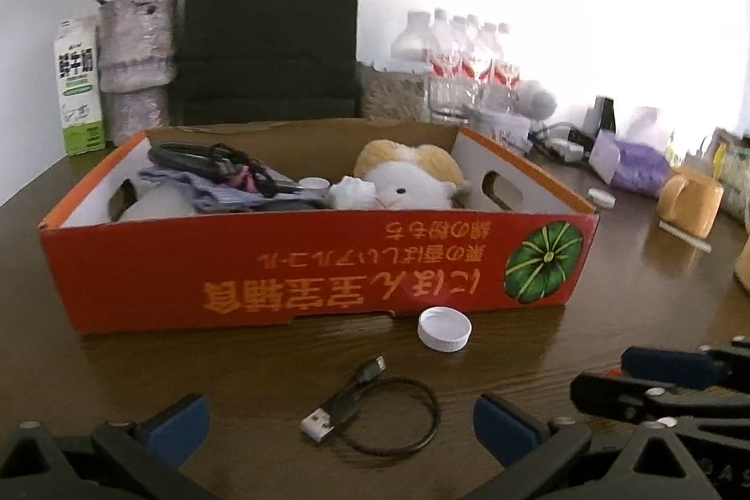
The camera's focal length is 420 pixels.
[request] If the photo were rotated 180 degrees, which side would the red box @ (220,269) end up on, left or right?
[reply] right
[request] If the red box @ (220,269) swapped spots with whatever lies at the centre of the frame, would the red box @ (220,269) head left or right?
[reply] right
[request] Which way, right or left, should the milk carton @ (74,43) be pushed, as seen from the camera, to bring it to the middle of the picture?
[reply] right
